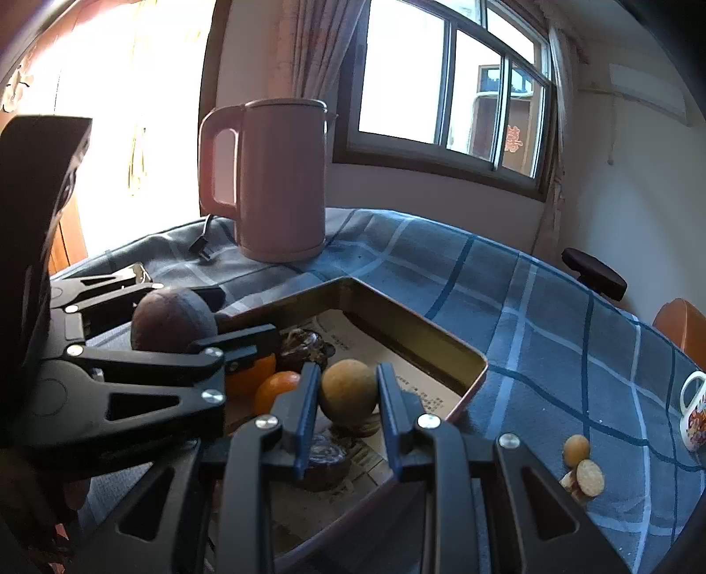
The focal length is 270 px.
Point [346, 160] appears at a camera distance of 1052 mm.
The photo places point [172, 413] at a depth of 64 mm.
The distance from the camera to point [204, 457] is 63 mm.
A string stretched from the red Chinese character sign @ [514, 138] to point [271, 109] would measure 2063 mm.
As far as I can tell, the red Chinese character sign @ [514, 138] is 1450 mm from the camera.
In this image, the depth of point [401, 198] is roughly 1253 mm.
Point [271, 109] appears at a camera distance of 266 mm.
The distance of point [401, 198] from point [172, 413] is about 1353 mm.
